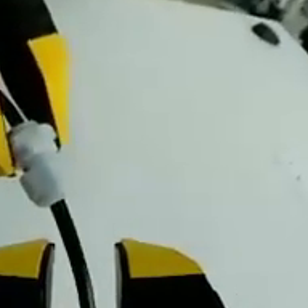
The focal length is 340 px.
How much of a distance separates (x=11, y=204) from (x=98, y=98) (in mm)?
199

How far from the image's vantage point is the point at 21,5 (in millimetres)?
119

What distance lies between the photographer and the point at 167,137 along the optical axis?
1.547 ft

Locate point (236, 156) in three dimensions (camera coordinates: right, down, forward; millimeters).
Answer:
(130, 8, 528)

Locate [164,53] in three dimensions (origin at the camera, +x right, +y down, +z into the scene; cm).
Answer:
(2.2, -18.0, 60.0)

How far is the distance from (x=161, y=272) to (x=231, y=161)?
17.25 inches

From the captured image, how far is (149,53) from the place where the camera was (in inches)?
22.70

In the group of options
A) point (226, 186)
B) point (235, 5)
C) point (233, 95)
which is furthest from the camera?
point (235, 5)

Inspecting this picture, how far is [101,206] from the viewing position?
1.171 ft

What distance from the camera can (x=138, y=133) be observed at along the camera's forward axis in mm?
448

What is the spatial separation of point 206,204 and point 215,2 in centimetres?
322.9

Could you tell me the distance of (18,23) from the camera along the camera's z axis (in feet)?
0.389

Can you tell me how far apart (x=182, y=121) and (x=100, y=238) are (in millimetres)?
239

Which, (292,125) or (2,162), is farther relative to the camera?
(292,125)

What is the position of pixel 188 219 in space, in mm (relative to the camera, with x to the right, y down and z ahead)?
(43, 79, 407)

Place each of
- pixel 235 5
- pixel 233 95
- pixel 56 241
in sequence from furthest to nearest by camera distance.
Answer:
pixel 235 5 → pixel 233 95 → pixel 56 241

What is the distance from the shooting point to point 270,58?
857mm

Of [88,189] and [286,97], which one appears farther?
[286,97]

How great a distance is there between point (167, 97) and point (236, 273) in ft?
0.927

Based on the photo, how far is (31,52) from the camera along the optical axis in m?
0.121

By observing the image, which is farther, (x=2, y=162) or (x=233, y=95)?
(x=233, y=95)

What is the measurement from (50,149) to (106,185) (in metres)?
0.263

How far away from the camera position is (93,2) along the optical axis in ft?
1.949
